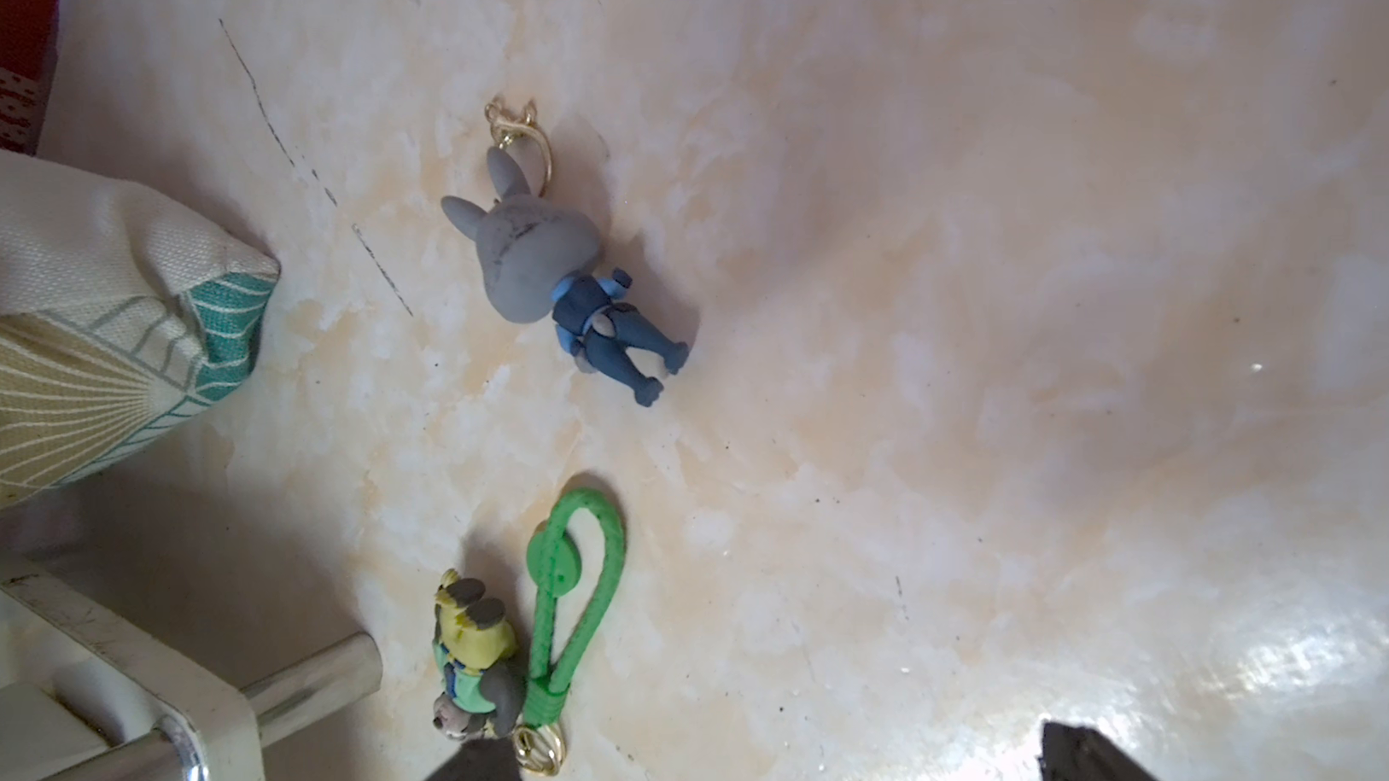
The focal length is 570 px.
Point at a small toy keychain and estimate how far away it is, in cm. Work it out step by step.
Location: (534, 239)
Opposite edges: (491, 303), (600, 234)
Apparent size = sqrt((600 - 491)^2 + (303 - 234)^2) = 129 px
Physical size ≈ 3.5 cm
Distance = focal length * physical size / apparent size = 570 * 3.5 / 129 = 15.5 cm
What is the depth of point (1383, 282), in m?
0.105
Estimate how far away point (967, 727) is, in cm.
15.2
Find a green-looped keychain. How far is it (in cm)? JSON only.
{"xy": [551, 552], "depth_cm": 19.8}
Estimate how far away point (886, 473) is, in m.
0.150
